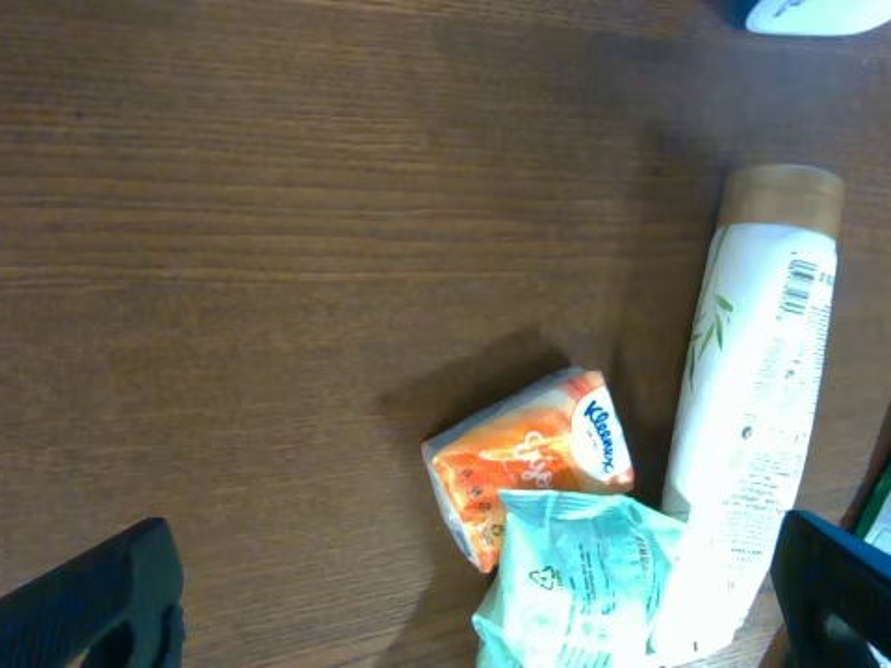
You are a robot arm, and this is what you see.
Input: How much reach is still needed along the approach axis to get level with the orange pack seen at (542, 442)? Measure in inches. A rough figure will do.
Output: 5 in
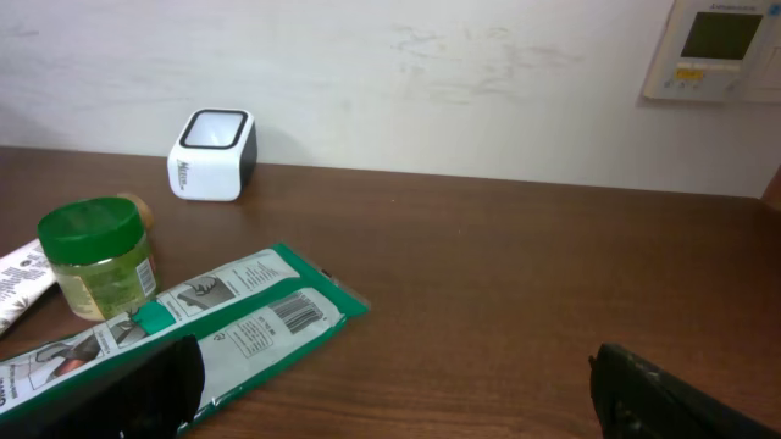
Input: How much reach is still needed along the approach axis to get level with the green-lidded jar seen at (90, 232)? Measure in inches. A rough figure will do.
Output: 7 in
